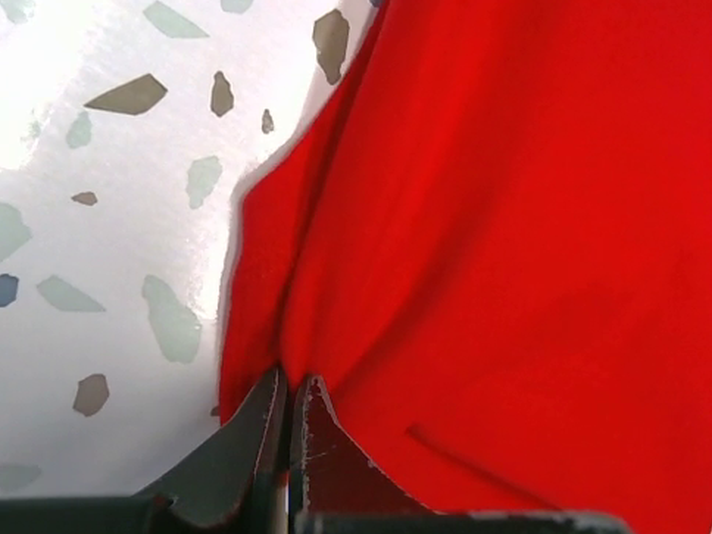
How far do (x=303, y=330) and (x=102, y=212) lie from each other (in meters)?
0.06

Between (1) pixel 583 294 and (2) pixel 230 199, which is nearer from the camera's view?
(2) pixel 230 199

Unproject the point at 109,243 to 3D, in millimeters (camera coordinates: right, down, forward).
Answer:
(-58, -6, 133)

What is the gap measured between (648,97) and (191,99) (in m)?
0.14

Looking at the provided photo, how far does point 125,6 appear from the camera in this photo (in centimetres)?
13.1

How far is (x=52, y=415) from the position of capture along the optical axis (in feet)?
0.42

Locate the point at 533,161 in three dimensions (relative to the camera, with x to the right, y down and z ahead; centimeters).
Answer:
(5.1, -3.1, 17.1)

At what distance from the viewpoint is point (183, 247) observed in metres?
0.14

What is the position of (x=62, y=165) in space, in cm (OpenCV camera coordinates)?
(-6.6, -2.3, 12.7)

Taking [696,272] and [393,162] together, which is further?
[696,272]

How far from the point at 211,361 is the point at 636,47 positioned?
0.16 metres

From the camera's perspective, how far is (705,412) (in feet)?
0.72

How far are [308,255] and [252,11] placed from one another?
0.06 meters

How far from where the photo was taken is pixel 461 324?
0.528 feet

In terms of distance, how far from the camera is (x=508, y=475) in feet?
0.61

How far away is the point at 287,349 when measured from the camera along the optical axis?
145 mm

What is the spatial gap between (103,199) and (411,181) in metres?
0.08

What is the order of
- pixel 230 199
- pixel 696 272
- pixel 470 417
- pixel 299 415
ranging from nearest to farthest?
1. pixel 299 415
2. pixel 230 199
3. pixel 470 417
4. pixel 696 272

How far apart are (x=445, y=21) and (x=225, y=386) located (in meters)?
0.12

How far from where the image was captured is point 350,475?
0.08 metres

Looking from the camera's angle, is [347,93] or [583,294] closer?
[347,93]

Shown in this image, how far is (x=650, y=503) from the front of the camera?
0.22 meters

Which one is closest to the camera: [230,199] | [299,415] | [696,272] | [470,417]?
[299,415]
